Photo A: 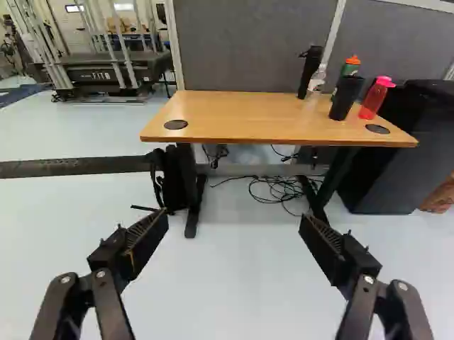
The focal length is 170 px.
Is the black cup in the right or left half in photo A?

right

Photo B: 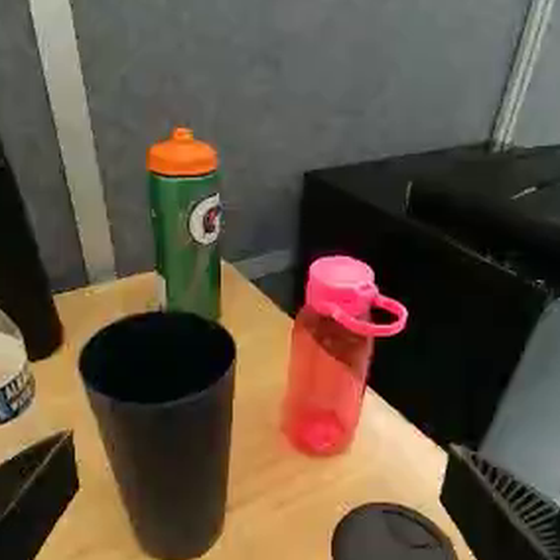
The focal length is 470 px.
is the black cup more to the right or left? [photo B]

left

